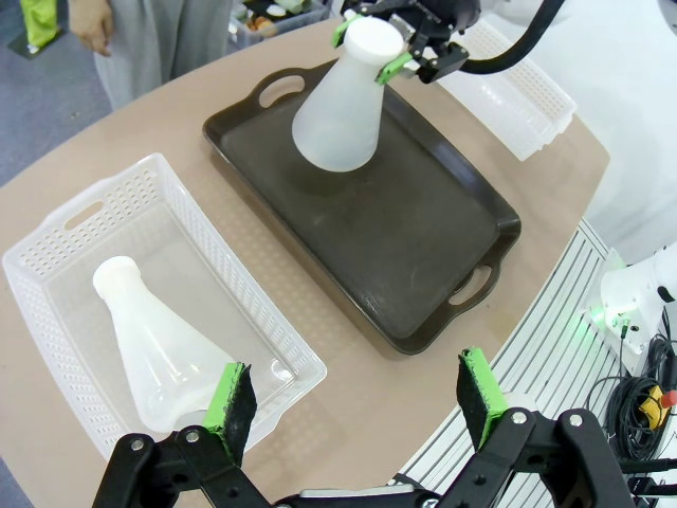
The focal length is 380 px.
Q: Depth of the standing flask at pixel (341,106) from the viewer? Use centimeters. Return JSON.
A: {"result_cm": 37.4}
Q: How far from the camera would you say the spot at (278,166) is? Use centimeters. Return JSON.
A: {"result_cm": 48.0}
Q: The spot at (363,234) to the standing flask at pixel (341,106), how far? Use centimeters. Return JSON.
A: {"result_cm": 16.3}
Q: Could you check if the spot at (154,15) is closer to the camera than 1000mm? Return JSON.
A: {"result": true}
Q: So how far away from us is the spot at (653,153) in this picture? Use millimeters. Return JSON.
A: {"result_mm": 1053}
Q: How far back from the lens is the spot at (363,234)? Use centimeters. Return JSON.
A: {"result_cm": 47.3}
